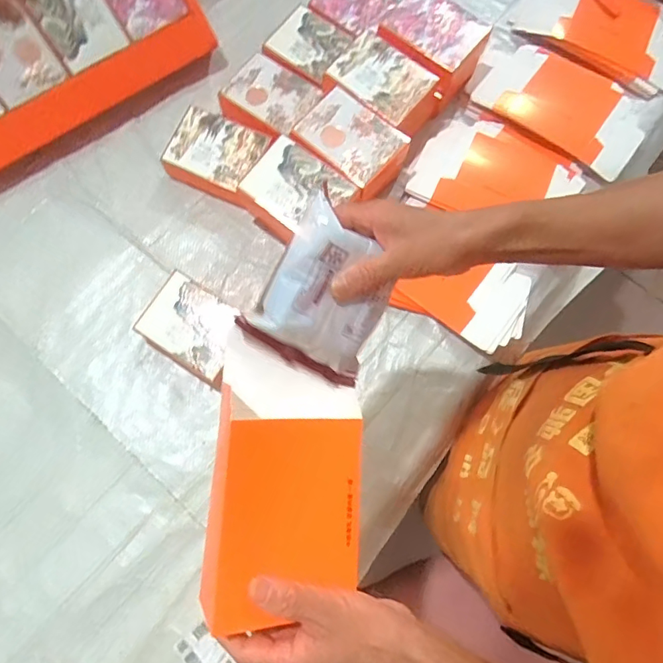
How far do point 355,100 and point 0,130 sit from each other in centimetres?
51.1

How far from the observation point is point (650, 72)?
79.4cm

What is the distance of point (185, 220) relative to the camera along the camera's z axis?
0.732 metres

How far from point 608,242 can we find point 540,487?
0.602 ft

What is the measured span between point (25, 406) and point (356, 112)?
1.962ft

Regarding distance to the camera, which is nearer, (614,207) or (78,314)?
(614,207)

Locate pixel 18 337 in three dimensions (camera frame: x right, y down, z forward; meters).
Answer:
(-0.432, 0.008, 0.682)

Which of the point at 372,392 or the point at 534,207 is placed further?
the point at 372,392

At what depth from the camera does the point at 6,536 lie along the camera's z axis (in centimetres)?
62.3

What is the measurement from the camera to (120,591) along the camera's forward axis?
607 millimetres

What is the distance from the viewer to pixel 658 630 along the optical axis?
0.216 metres

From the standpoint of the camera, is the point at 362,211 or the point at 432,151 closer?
the point at 362,211

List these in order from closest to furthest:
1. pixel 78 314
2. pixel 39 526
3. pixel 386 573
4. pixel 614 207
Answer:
1. pixel 614 207
2. pixel 39 526
3. pixel 78 314
4. pixel 386 573

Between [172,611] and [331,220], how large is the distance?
0.533 m

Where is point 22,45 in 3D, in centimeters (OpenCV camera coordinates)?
(-41.9, -38.9, 67.1)

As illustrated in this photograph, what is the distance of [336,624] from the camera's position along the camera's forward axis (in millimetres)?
303

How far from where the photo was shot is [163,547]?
24.48 inches

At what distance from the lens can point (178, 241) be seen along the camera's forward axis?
716 millimetres

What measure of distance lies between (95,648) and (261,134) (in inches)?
27.55

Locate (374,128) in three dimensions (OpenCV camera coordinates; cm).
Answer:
(5.9, -27.6, 67.1)

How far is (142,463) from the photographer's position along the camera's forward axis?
644 mm

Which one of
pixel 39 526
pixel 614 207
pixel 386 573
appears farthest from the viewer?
pixel 386 573

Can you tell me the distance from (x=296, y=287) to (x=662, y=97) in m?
0.804
